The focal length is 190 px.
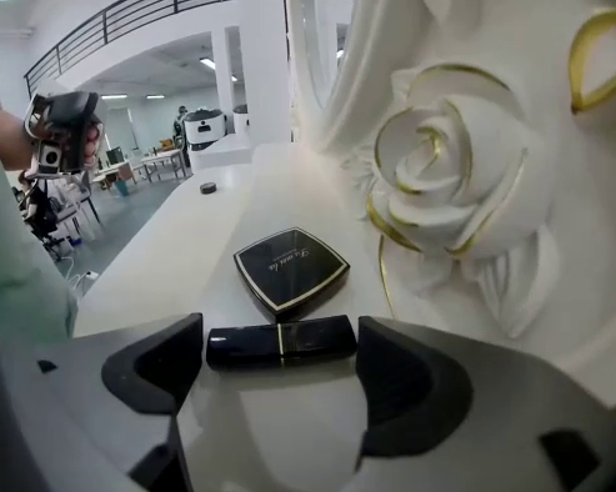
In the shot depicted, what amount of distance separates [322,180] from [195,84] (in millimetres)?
5246

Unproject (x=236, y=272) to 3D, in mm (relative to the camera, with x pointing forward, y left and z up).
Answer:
(145, 57, -23)

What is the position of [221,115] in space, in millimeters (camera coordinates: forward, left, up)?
(1940, 1079, 1702)

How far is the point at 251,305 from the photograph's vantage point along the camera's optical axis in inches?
4.77

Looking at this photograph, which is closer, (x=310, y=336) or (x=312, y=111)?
(x=310, y=336)

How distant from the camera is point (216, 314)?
11.5cm

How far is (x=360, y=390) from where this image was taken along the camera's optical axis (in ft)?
0.299

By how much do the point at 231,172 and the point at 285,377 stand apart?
662 mm

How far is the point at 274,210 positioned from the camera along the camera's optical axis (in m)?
0.228

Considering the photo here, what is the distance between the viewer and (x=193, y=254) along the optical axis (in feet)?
0.879

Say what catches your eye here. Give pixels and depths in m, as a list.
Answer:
- black lipstick tube (280, 344): 0.097 m
- square black compact (291, 271): 0.123 m

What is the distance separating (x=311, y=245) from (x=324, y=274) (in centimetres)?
2.9

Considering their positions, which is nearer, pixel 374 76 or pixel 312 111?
pixel 374 76

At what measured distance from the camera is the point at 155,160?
8.461 ft

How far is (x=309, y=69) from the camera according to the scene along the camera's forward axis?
306 millimetres

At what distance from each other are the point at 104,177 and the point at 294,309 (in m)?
4.626

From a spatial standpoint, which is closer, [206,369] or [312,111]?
[206,369]

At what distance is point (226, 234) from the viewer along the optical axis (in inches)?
12.56
